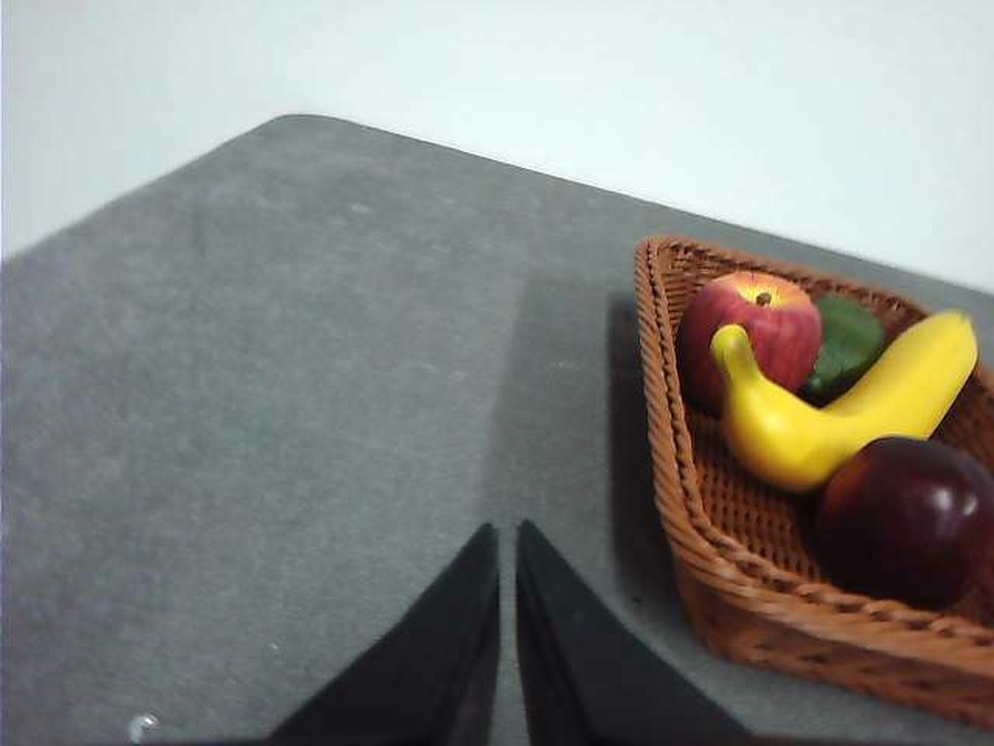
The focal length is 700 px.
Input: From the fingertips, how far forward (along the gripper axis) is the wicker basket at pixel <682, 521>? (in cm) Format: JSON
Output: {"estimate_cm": 8.8}
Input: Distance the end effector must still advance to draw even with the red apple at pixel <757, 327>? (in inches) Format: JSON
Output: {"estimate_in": 8.6}
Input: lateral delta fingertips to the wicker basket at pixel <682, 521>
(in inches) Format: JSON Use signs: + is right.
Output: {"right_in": 2.1}
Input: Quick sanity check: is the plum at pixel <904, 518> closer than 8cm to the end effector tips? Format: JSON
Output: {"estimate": false}
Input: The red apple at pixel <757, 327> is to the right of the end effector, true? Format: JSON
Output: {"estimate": true}
